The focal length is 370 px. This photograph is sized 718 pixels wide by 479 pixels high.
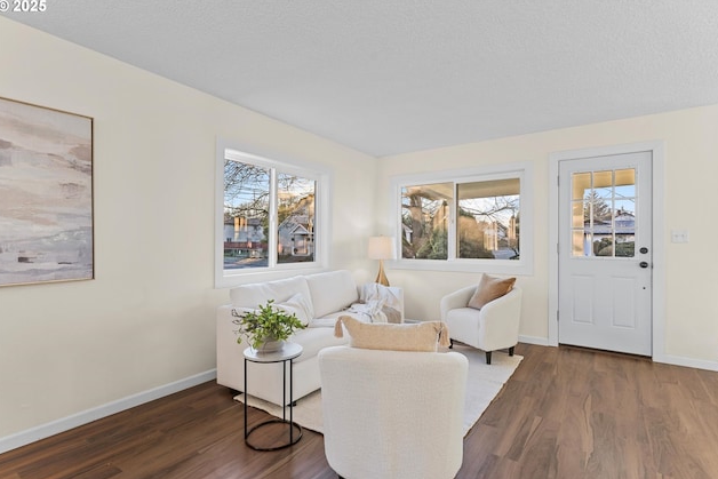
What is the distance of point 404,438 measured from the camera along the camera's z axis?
1.59 meters

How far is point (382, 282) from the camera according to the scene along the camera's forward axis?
497cm

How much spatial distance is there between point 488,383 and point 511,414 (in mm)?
522

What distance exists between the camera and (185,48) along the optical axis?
96.7 inches

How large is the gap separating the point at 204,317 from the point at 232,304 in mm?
385

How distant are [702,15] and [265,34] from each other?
2499 millimetres

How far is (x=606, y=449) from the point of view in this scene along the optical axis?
7.03ft

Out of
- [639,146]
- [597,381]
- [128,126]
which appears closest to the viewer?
[128,126]

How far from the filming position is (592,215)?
4.06 meters

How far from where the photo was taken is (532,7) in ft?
6.55

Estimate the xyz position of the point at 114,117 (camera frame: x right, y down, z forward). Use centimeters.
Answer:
(-172, -86, 262)

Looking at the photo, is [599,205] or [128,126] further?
[599,205]

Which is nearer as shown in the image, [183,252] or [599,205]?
[183,252]

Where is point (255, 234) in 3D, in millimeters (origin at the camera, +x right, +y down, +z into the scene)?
(-1082, -47, 3884)

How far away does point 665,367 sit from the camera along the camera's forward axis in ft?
11.5

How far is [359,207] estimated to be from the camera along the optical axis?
17.1 feet

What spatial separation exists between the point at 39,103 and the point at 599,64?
3.70 m

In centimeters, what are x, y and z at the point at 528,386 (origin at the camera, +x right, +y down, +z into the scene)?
(140, 121, 304)

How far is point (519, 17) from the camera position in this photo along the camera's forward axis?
6.85ft

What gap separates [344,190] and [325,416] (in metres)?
3.50

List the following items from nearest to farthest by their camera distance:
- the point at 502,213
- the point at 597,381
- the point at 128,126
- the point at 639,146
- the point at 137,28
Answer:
the point at 137,28 < the point at 128,126 < the point at 597,381 < the point at 639,146 < the point at 502,213

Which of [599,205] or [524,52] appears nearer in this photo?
[524,52]

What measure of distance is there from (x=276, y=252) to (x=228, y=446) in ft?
7.23
